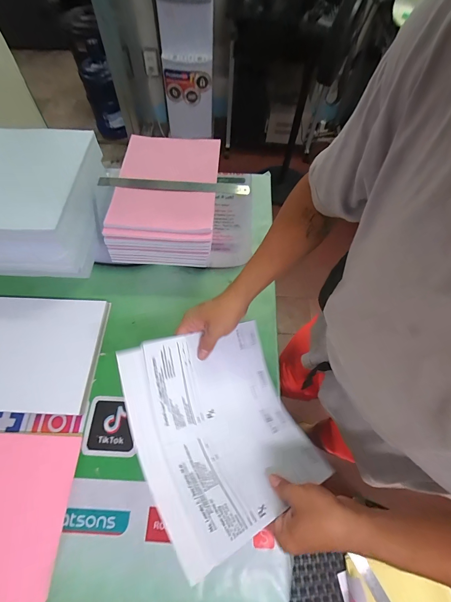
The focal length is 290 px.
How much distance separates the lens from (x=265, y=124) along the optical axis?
174.5 cm

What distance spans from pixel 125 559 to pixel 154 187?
644 mm

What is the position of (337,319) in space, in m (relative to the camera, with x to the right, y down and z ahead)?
(0.132, 0.021, 0.341)

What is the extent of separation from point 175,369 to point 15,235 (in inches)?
15.01

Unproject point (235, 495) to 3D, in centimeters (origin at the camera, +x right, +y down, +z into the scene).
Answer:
(1.3, 24.5, 36.3)

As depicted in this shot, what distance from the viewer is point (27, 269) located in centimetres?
58.6

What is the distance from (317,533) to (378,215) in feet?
1.098

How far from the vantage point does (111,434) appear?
495mm

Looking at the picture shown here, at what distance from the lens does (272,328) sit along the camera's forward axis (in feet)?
1.961

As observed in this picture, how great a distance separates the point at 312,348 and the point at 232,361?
0.155 m

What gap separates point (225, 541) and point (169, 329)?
1.184ft

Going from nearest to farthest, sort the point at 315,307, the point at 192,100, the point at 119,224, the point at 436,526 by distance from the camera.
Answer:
1. the point at 436,526
2. the point at 119,224
3. the point at 315,307
4. the point at 192,100

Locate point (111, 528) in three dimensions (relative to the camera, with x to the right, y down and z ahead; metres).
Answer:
(-0.173, 0.345, 0.437)

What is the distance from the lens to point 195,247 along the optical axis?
1.935 ft

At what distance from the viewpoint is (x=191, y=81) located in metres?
1.526

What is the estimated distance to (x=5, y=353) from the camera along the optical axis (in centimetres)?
53.1

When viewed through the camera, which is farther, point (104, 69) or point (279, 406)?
point (104, 69)

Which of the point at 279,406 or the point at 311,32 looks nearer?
the point at 279,406

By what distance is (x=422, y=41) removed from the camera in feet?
0.596

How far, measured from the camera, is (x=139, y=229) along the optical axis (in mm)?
574

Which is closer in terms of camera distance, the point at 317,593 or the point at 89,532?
the point at 89,532

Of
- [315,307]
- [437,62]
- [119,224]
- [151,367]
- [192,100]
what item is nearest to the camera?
[437,62]

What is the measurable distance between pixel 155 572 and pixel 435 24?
0.644 metres
